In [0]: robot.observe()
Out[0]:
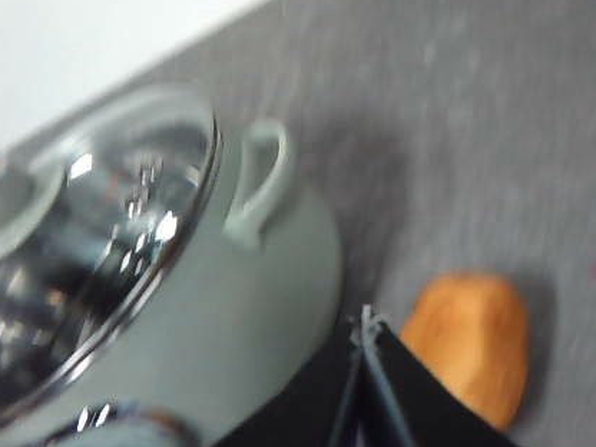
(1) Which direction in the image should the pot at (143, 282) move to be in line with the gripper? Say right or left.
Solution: right
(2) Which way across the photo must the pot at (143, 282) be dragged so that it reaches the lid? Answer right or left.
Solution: left
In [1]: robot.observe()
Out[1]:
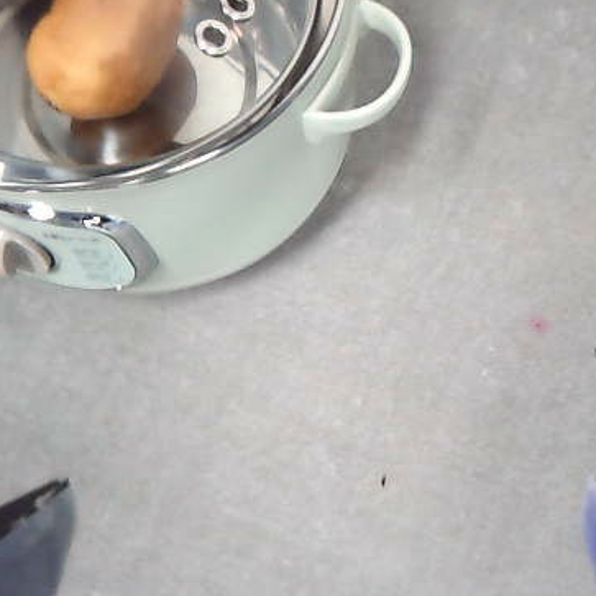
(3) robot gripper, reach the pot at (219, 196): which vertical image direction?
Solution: up
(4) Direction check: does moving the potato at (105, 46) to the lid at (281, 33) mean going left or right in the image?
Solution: right
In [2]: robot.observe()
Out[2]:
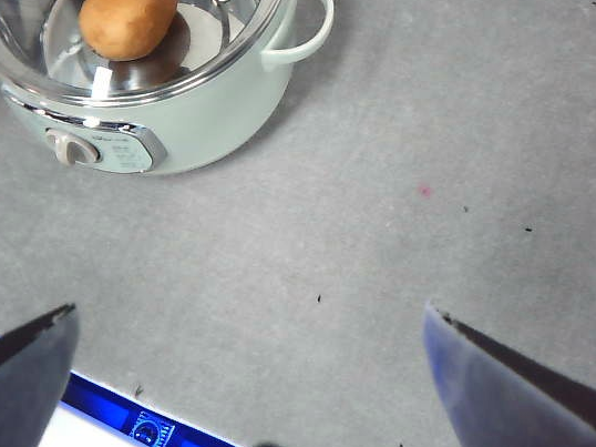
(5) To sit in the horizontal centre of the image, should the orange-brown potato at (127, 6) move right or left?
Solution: right
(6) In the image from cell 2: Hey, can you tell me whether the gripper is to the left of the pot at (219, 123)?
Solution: No
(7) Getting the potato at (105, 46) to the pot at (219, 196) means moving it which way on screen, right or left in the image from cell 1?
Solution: right
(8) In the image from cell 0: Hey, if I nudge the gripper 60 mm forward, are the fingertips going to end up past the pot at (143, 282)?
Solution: No
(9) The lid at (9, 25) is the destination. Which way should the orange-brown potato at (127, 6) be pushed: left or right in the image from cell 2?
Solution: left
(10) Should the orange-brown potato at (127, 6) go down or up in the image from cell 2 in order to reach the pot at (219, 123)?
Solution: down
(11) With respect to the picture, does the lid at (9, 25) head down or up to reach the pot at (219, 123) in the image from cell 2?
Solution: down
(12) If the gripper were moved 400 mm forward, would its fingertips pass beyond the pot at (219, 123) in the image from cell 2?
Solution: Yes
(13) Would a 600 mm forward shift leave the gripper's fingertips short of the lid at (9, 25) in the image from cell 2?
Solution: No
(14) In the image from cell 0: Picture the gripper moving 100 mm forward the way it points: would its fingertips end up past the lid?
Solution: No
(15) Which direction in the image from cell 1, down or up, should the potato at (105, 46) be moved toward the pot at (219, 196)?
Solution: down
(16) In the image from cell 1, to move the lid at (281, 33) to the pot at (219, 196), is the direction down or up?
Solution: down
